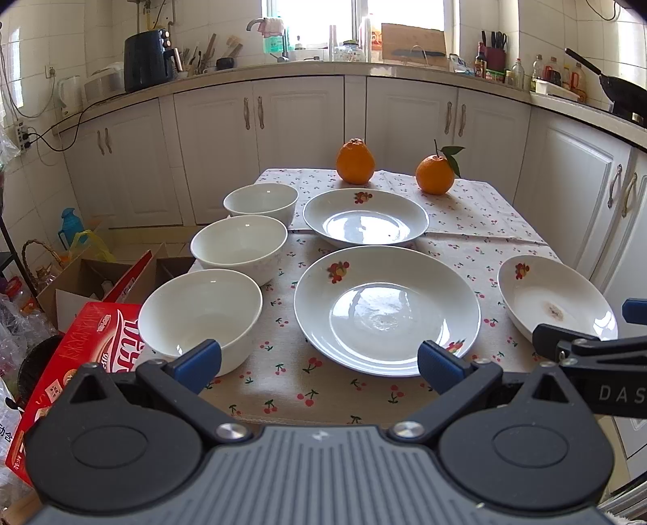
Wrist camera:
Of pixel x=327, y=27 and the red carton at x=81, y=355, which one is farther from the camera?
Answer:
pixel x=327, y=27
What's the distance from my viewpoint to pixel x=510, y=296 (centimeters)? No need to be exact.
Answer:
about 31 centimeters
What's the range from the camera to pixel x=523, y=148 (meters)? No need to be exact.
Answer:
about 1.08 meters
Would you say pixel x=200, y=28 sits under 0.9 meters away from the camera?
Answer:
no
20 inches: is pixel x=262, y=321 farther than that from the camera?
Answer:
no
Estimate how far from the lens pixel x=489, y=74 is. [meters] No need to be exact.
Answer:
about 1.15 meters
